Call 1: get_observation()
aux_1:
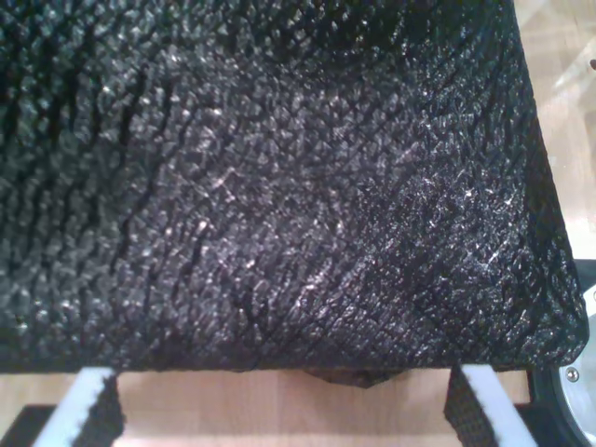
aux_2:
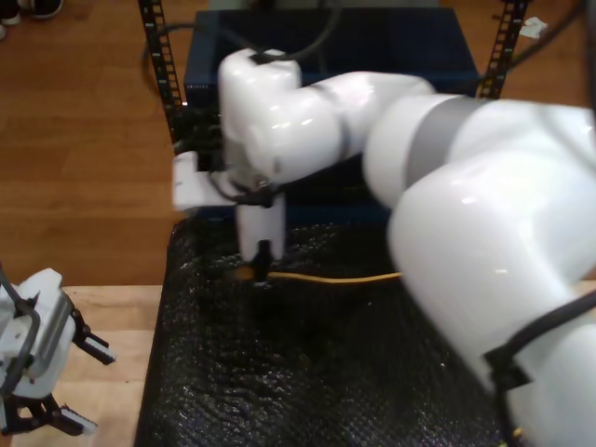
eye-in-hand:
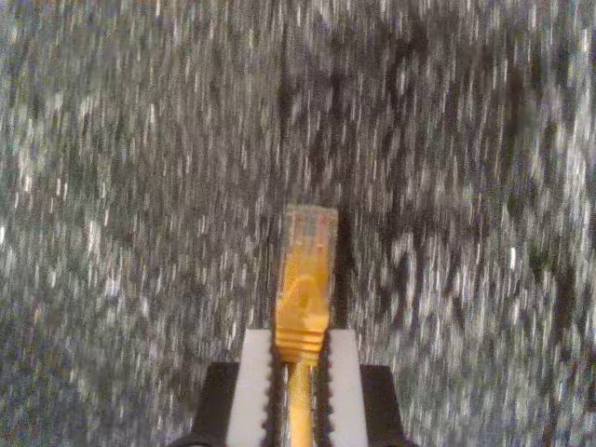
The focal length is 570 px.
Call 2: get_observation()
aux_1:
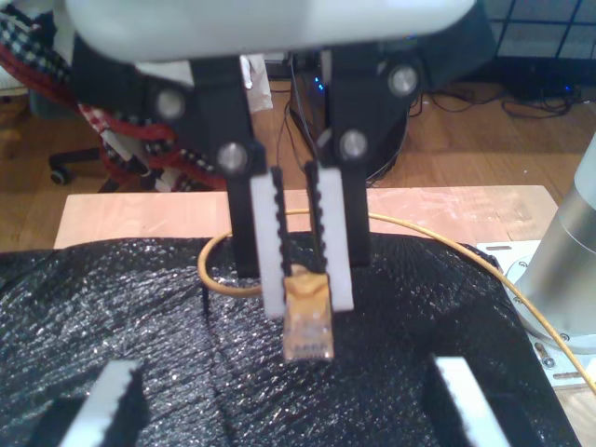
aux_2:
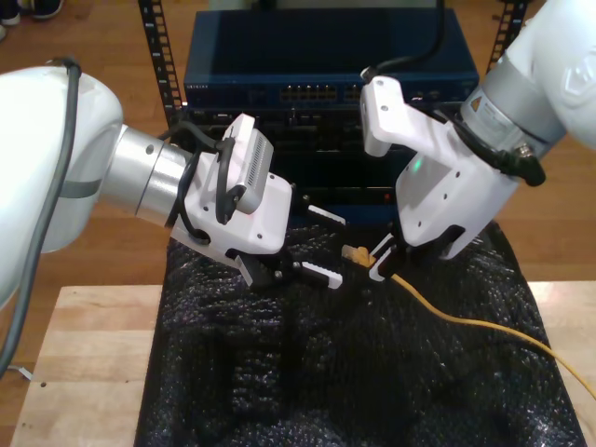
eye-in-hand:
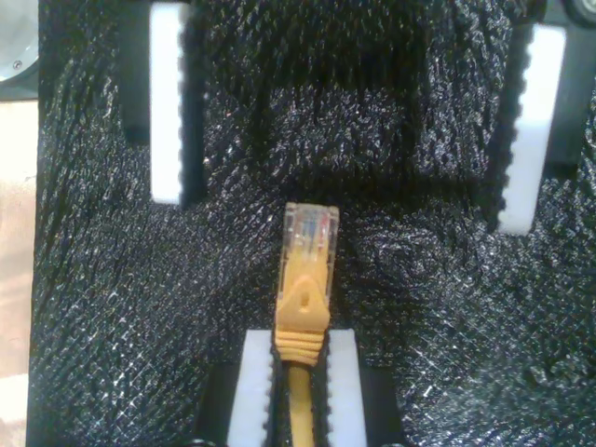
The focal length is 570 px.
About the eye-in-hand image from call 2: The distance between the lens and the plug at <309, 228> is 123 mm.
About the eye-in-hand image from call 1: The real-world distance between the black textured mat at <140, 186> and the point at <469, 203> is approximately 125 mm.
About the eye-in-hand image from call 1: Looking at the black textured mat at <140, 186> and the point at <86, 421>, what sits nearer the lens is the black textured mat at <140, 186>.
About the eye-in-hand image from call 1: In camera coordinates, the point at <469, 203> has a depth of 211 mm.
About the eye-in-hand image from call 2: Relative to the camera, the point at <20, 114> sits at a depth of 503 mm.
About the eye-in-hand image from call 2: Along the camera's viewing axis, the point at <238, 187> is 400 mm out.
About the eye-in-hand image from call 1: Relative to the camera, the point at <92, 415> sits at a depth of 253 mm.
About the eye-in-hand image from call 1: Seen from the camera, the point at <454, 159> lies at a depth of 206 mm.
